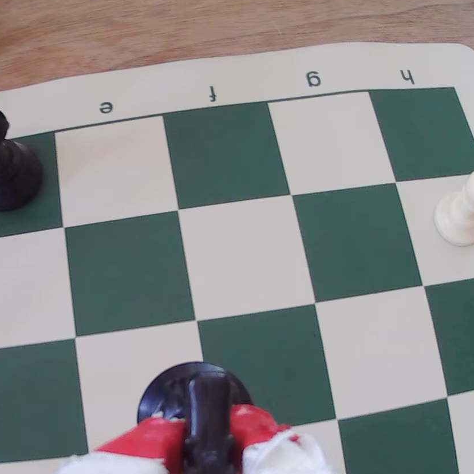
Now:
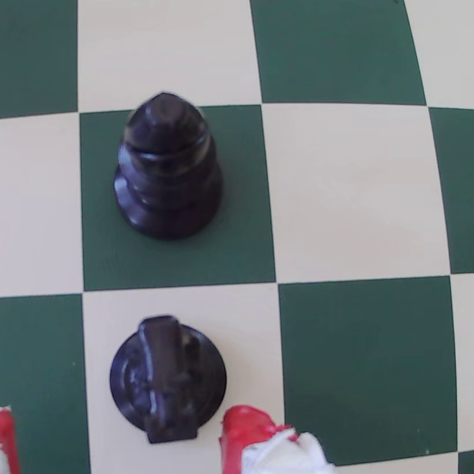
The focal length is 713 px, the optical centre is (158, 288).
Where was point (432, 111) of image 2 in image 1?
[340, 424]
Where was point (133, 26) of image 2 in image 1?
[119, 388]
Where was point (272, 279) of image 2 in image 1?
out of view
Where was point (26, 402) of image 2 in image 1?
out of view
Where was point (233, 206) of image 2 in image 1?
out of view
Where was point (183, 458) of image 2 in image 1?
out of view
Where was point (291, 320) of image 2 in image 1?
out of view
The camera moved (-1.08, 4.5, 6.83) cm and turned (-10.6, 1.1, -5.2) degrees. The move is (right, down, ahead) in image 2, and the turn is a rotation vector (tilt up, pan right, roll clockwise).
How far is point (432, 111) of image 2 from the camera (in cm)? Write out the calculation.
Match in image 1: (340, 424)
Lens distortion: too large to triangulate
Depth by eye: about 13.7 cm
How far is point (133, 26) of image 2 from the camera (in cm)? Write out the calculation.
Match in image 1: (119, 388)
Lens distortion: too large to triangulate
Depth by eye: about 14.0 cm
